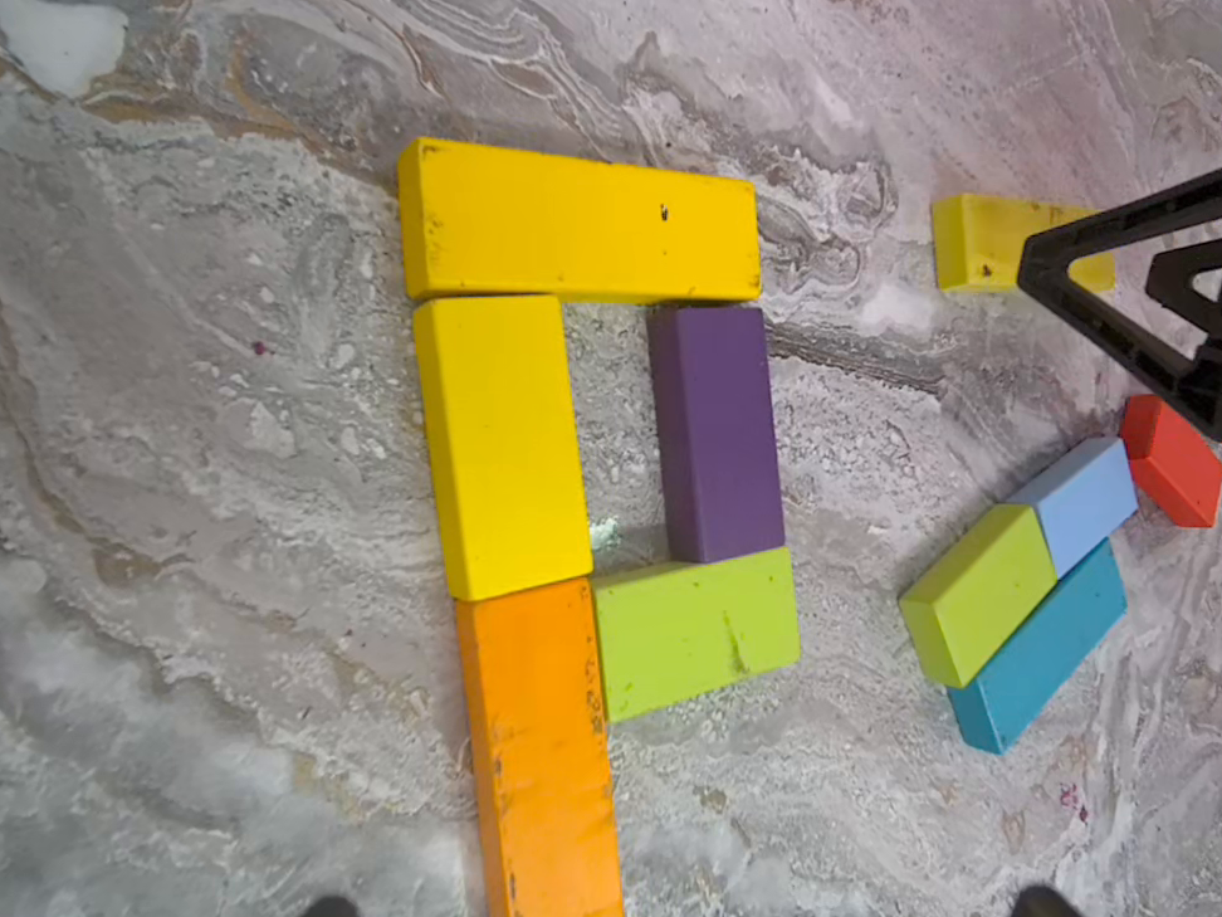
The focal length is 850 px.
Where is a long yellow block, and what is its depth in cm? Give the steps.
Pixel: (517, 220)
Opposite edges: (578, 299), (580, 159)
Apparent size = √((580 - 578)² + (299 - 159)²) = 140 px
Actual size ≈ 3.1 cm
Depth = focal length × actual size / apparent size = 850 × 3.1 / 140 = 18.8 cm
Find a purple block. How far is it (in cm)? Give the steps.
Pixel: (710, 372)
Opposite edges: (659, 436), (773, 425)
Apparent size = √((773 - 659)² + (436 - 425)²) = 115 px
Actual size ≈ 3.1 cm
Depth = focal length × actual size / apparent size = 850 × 3.1 / 115 = 22.9 cm
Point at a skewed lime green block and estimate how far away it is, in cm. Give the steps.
Pixel: (693, 624)
Opposite edges: (688, 565), (706, 692)
Apparent size = √((706 - 688)² + (692 - 565)²) = 128 px
Actual size ≈ 3.0 cm
Depth = focal length × actual size / apparent size = 850 × 3.0 / 128 = 19.9 cm
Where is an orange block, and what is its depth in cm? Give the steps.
Pixel: (542, 775)
Opposite edges: (479, 809), (611, 795)
Apparent size = √((611 - 479)² + (809 - 795)²) = 133 px
Actual size ≈ 3.0 cm
Depth = focal length × actual size / apparent size = 850 × 3.0 / 133 = 19.2 cm
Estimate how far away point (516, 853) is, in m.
0.182
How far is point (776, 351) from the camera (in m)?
0.248
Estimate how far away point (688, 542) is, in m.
0.217
